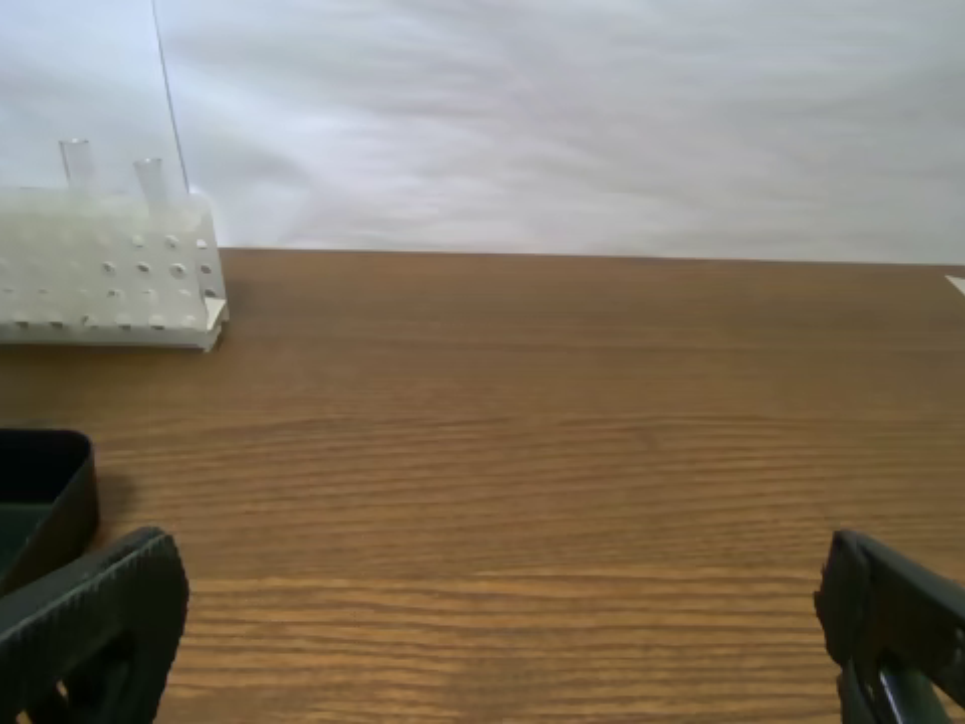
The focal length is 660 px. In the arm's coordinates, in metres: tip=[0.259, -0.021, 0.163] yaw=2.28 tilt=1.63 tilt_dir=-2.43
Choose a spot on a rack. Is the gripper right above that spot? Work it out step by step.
Rack: at (63, 272)
Where the gripper would land: below the picture
Gap right in the picture ≈ -0.296 m
Gap up in the picture ≈ 0.303 m
Picture right, in the arm's axes = (cos(yaw), sin(yaw)) = (cos(2.28), sin(2.28)) = (-0.651, 0.759)
Picture up, in the arm's axes = (-sin(yaw), cos(yaw)) = (-0.759, -0.651)
Move = gap right × picture right + gap up × picture up = -0.296 × (-0.651, 0.759) + 0.303 × (-0.759, -0.651) = (-0.037, -0.422) m
New position = tip + move = (0.259, -0.021) + (-0.037, -0.422) = (0.222, -0.443) m
Length of the move = √((-0.037)² + (-0.422)²) = 0.424 m
Lined up (within 0.02 m)? 0.424 ≥ 0.02, so no
